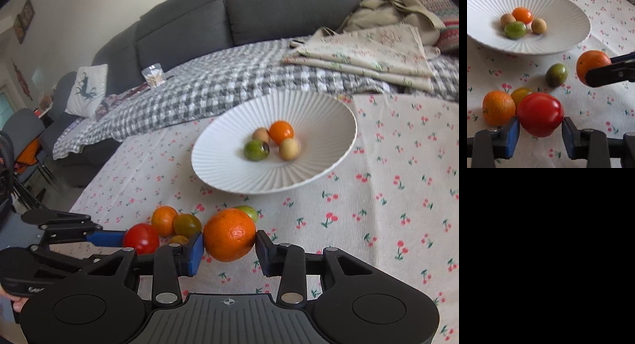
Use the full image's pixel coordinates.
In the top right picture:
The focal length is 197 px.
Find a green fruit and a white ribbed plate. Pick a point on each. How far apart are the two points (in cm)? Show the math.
Green fruit: pixel (556, 75), depth ≈ 24.3 cm
White ribbed plate: pixel (559, 13), depth ≈ 35.1 cm
Offset in the image plane ≈ 11.4 cm
Depth offset = 35.1 − 24.3 = 10.8 cm
Total distance = √(offset in the image plane² + depth offset²) = √(11.4² + 10.8²) = 15.7 cm
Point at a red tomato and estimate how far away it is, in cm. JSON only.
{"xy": [539, 114], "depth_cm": 13.7}
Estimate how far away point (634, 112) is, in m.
0.239
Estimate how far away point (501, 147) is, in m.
0.096
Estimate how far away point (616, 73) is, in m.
0.160
